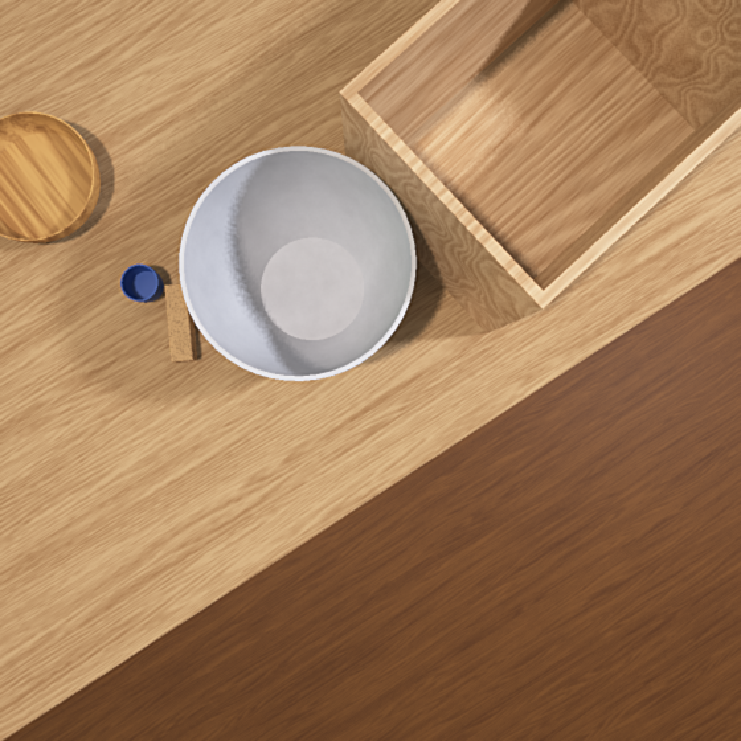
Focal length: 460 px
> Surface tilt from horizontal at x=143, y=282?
0°
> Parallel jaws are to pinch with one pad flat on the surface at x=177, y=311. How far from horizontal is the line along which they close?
90°
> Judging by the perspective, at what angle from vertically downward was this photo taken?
2°
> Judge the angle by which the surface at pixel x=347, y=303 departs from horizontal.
0°
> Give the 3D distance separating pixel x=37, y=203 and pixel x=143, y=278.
13 centimeters
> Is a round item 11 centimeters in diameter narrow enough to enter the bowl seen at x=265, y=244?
yes
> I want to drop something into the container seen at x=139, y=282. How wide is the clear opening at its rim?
3 centimeters
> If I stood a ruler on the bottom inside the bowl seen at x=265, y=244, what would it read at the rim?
10 centimeters
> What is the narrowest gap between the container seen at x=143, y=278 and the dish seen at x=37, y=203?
7 centimeters
